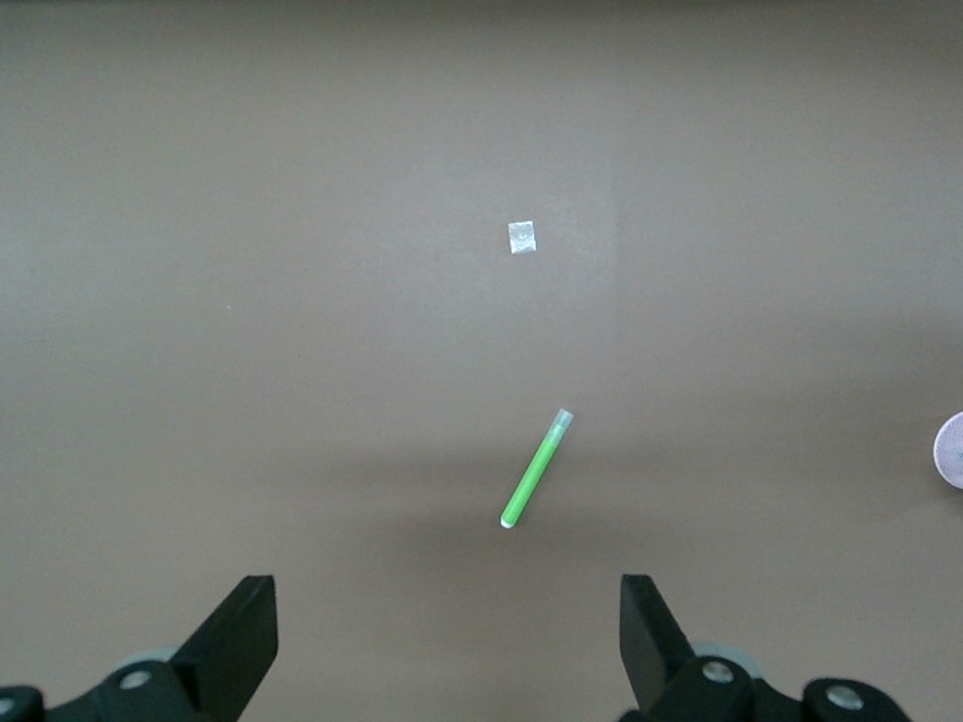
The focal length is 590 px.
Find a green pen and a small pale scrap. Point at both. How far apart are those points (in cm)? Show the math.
Green pen: at (546, 450), depth ≈ 56.8 cm
Small pale scrap: at (519, 232), depth ≈ 56.5 cm
Gap across the image ≈ 21.3 cm
Depth gap = 56.8 - 56.5 = 0.3 cm
Distance = √(gap across the image² + depth gap²) = √(21.3² + 0.3²) = 21.3 cm
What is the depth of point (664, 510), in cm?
58.0
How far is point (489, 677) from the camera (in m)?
0.60
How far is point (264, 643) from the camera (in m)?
0.14
